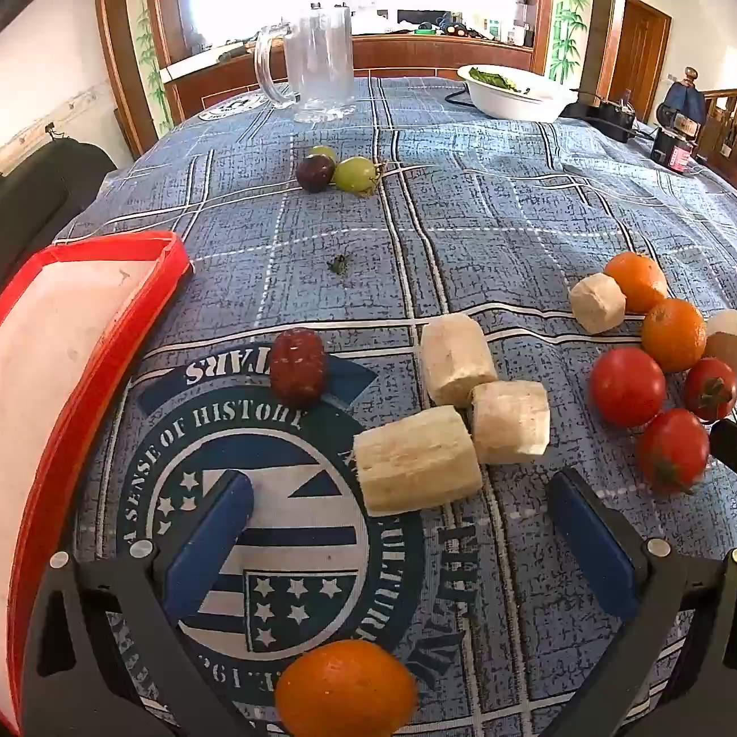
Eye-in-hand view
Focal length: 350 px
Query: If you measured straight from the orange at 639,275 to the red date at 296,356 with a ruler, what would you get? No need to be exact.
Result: about 16 centimeters
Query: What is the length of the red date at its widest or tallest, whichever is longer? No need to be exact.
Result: about 3 centimeters
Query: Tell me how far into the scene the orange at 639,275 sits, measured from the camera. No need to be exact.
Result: about 14 centimeters
